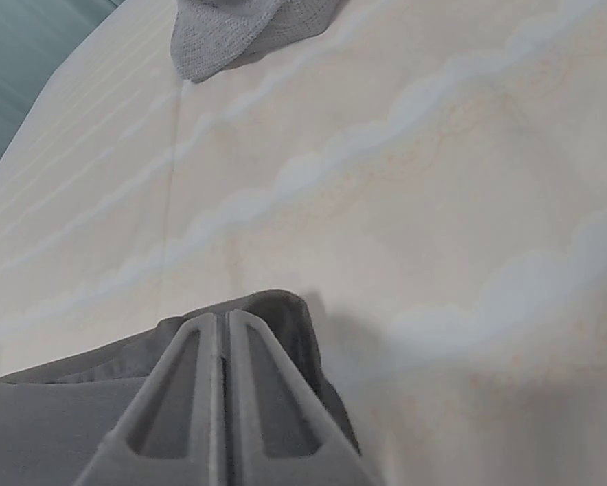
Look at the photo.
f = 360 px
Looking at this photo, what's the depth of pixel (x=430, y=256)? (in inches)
Roughly 4.4 in.
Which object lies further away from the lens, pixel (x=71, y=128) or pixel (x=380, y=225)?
Farther: pixel (x=71, y=128)
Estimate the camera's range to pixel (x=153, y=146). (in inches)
Estimated at 9.4 in.
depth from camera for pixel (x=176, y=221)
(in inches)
Maybe 7.3 in.
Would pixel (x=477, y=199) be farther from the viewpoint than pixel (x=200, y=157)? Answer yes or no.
no
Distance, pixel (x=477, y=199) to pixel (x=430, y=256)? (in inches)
~0.9 in
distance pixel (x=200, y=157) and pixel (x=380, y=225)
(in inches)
4.8 in or so.
